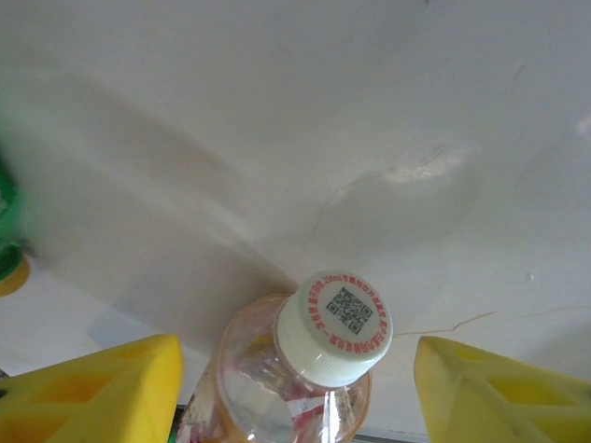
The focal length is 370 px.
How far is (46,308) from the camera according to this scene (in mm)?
276

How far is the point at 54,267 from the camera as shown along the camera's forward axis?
227 mm

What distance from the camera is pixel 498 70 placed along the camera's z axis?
3.13 inches

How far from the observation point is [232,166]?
0.406 ft

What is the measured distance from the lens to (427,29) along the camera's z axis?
0.08 meters

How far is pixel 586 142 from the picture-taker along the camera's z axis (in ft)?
0.27

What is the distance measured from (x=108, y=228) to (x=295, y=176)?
10.9 centimetres

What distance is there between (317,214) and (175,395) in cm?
6.7

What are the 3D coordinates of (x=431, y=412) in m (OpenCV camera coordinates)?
(0.031, 0.044, 0.084)

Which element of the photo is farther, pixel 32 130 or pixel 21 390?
pixel 32 130

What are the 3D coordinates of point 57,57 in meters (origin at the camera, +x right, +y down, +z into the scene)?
(-0.081, -0.056, 0.124)

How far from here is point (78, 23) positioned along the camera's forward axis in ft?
0.37

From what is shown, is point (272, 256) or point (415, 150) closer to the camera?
point (415, 150)

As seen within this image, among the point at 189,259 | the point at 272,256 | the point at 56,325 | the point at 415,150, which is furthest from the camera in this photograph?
the point at 56,325

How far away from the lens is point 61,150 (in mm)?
154

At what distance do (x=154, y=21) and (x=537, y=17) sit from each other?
0.310 feet

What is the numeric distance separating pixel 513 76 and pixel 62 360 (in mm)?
413

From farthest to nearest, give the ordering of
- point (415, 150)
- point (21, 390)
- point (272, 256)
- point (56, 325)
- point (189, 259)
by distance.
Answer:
point (56, 325)
point (189, 259)
point (272, 256)
point (415, 150)
point (21, 390)

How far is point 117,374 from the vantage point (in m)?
0.07

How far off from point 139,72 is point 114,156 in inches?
1.64

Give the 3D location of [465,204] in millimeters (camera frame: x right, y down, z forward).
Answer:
(47, -5, 101)

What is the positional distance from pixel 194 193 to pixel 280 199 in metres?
0.04
